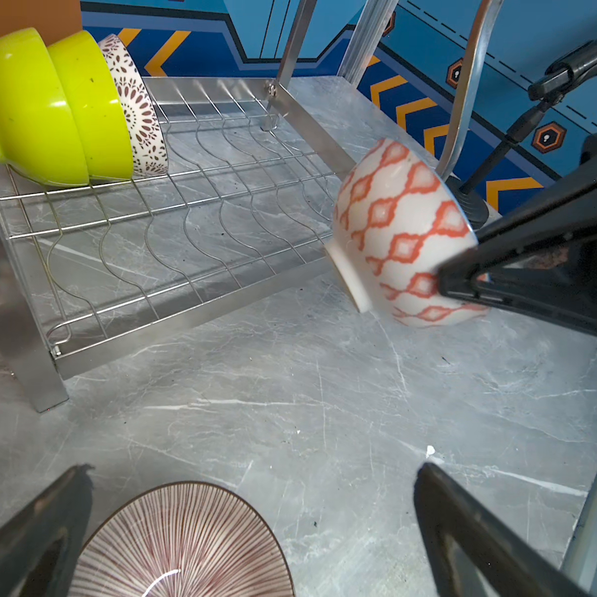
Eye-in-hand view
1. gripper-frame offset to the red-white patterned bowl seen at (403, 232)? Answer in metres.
0.073 m right, 0.038 m up, 0.097 m forward
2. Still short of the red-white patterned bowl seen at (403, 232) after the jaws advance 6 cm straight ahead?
yes
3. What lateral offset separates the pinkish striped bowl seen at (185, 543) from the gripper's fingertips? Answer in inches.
1.6 in left
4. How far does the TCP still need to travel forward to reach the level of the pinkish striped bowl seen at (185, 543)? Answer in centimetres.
5.1 cm
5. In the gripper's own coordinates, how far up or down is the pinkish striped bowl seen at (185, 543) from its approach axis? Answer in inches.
4.9 in down
